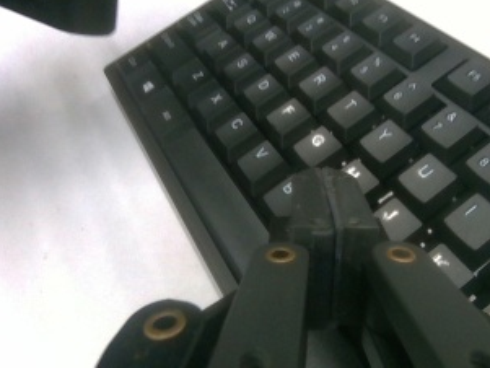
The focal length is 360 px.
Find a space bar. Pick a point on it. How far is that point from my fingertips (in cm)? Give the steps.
Where the fingertips would meet: at (317, 193), depth ≈ 11.2 cm
Space bar: at (238, 232), depth ≈ 11.9 cm
Ahead = object depth - fingertip depth = 11.9 - 11.2 = 0.7 cm
Right of the fingertips ≈ -2.6 cm
Down from the fingertips ≈ 1.3 cm
Distance = sqrt(ahead^2 + right^2 + down^2) = sqrt(0.7^2 + (-2.6)^2 + 1.3^2) = 3.0 cm
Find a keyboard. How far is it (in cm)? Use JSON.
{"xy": [300, 78], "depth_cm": 14.8}
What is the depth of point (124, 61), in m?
0.182
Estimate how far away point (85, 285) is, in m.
0.141
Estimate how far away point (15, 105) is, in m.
0.209
